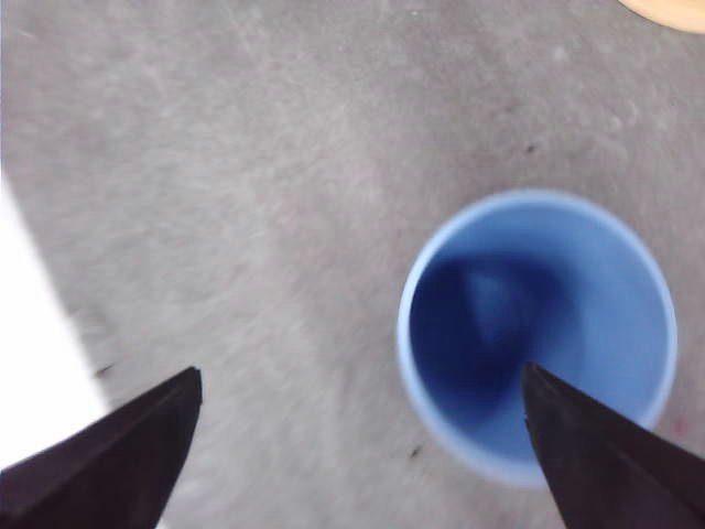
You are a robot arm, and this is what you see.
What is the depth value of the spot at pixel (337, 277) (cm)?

around 25.6 centimetres

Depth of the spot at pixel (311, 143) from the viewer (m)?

around 0.263 metres

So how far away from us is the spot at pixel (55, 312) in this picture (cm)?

around 25.2 centimetres

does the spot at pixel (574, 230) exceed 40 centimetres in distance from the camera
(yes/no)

no

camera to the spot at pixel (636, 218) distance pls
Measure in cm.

around 26.2 centimetres

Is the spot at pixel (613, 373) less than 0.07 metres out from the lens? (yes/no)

no

